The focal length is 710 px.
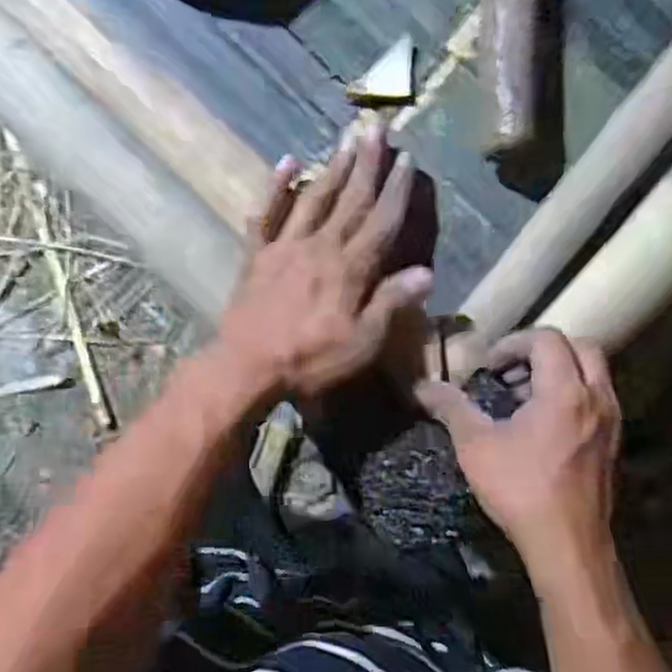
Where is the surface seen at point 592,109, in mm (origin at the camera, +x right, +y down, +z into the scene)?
(159, -141, 465)

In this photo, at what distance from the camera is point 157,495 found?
0.330 m

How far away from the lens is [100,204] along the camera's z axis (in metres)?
0.487

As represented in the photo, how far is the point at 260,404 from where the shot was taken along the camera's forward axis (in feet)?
1.246

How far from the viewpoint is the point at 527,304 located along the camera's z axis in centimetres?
46.3

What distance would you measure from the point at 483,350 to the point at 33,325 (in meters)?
1.059

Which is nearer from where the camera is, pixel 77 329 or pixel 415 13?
pixel 415 13

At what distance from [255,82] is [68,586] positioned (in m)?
0.331

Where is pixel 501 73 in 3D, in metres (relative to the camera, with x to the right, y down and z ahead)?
(0.099, -0.158, 0.450)

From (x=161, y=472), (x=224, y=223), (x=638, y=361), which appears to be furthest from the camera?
(x=638, y=361)

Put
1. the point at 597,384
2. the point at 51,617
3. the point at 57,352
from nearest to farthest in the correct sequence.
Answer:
the point at 51,617 < the point at 597,384 < the point at 57,352

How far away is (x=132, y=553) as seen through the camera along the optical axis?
0.311 meters

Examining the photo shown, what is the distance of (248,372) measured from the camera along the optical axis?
0.384 metres

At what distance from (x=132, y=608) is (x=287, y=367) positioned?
0.148 metres

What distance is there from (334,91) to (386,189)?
0.267ft

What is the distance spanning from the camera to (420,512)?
1.462 feet

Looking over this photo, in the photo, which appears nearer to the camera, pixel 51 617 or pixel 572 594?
pixel 51 617

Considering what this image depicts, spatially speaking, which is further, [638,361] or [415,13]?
[638,361]

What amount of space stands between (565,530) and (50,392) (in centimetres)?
112.7

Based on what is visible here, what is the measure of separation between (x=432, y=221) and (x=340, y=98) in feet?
0.328

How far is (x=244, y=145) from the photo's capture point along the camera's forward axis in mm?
456

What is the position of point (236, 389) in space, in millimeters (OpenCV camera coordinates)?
(-53, 29, 374)

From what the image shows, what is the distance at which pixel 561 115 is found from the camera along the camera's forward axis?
1.529ft
